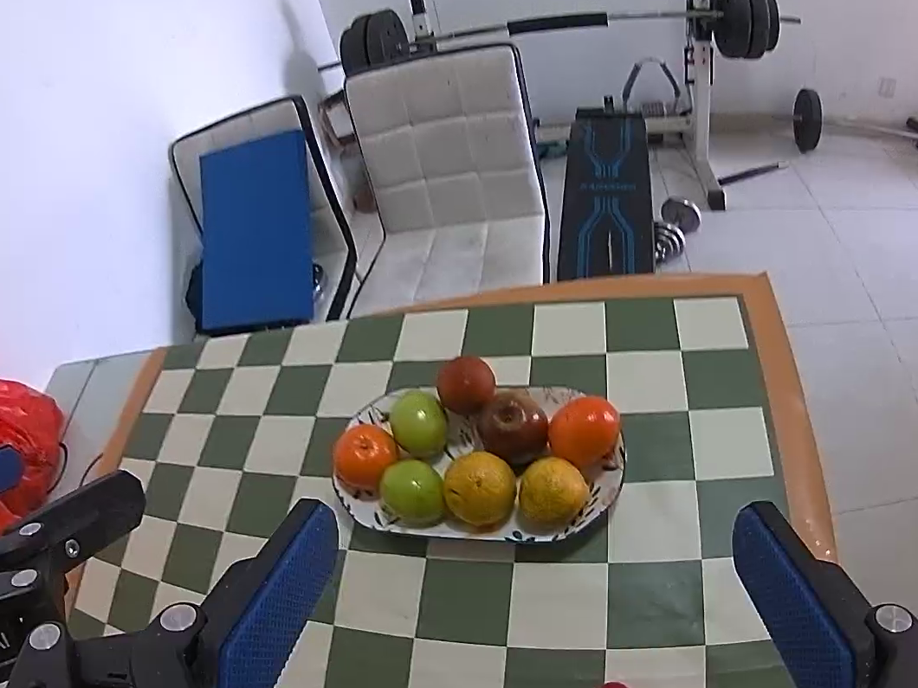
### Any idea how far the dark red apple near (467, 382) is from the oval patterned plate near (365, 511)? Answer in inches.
5.9

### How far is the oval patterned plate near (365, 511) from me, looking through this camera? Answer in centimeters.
45.2

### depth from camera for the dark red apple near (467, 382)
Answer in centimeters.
46.0

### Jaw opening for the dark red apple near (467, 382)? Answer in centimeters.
5.1

